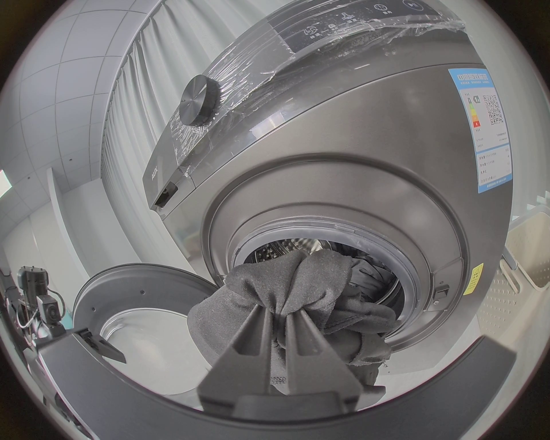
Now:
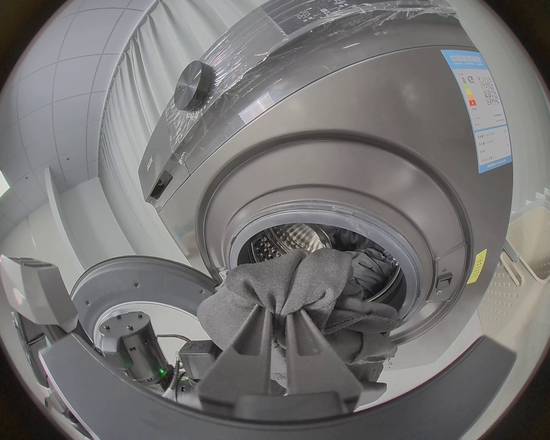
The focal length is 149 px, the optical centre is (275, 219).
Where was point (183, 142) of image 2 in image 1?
[189, 156]
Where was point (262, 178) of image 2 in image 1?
[267, 195]
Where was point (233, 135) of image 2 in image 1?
[239, 152]
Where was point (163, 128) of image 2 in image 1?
[168, 140]
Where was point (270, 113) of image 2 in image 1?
[276, 133]
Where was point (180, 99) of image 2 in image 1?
[185, 114]
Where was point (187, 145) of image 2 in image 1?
[193, 159]
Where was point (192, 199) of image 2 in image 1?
[198, 211]
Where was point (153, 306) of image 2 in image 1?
[159, 312]
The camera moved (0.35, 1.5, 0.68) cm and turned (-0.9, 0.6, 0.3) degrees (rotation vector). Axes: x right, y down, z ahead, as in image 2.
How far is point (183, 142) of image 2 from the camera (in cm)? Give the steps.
In image 1: (189, 156)
Lens distortion: too large to triangulate
Depth by eye: about 16.1 cm
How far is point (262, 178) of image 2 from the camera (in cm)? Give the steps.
In image 1: (267, 195)
Lens distortion: small
Without the rotation = (267, 195) rotated by (0.9, -0.6, -0.3) degrees = (265, 193)
Parallax in y = 193 - 178 = 15 px
Pixels from centre = 193 - 219 = -26 px
Depth = (focal length * move down - pixels from centre * move ahead) / parallax = (149 * 1.5 - (-26) * 0.68) / 15 = (223.5 - (-17.68)) / 15 = 241.18 / 15 = 16.1 cm
